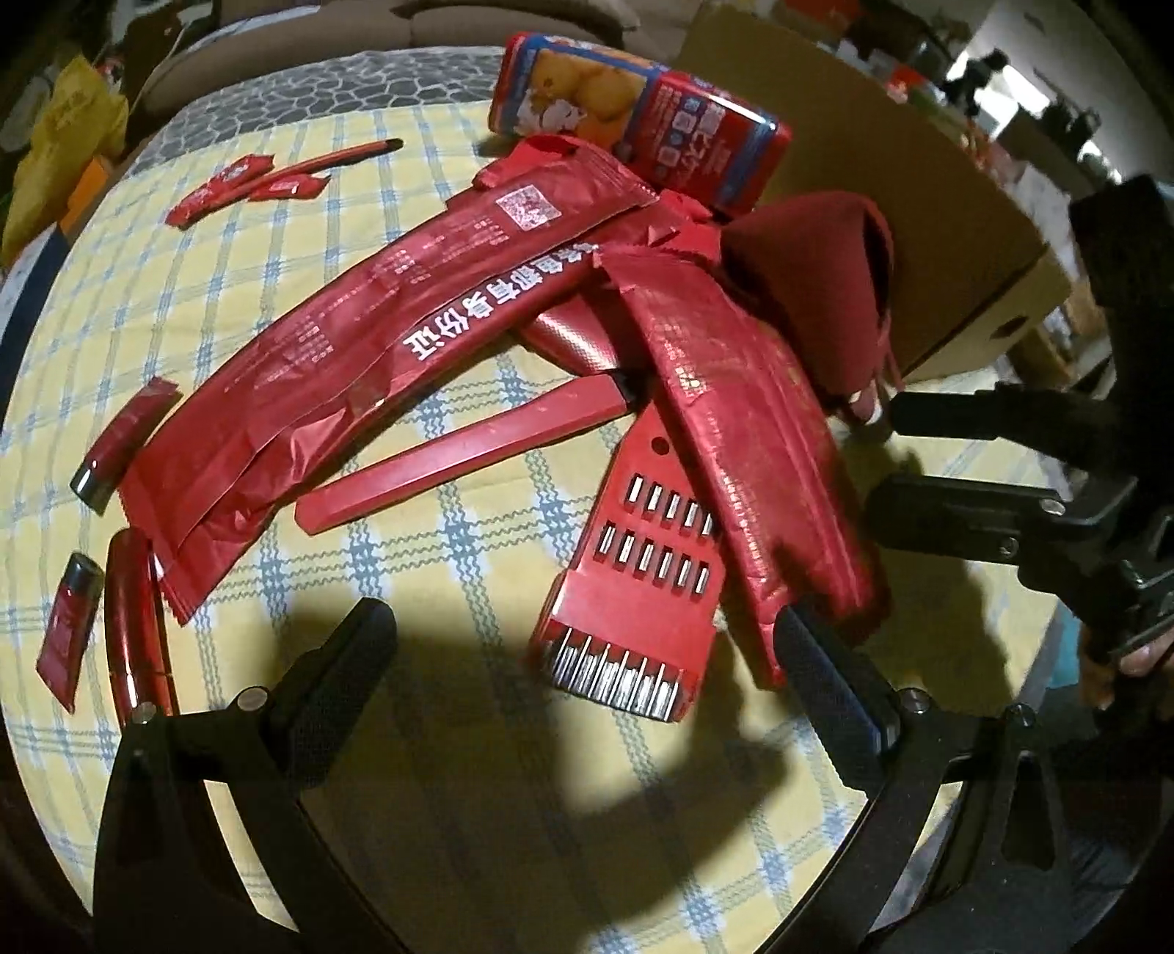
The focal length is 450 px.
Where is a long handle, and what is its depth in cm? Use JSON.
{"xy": [455, 470], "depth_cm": 12.7}
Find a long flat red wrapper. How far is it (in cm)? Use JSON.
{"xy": [381, 346], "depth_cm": 12.2}
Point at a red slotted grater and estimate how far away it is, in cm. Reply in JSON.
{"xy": [637, 573], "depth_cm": 12.1}
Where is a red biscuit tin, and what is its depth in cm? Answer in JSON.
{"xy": [637, 118], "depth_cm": 17.4}
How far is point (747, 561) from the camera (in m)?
0.123
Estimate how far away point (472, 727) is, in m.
0.101
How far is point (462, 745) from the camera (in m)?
0.099
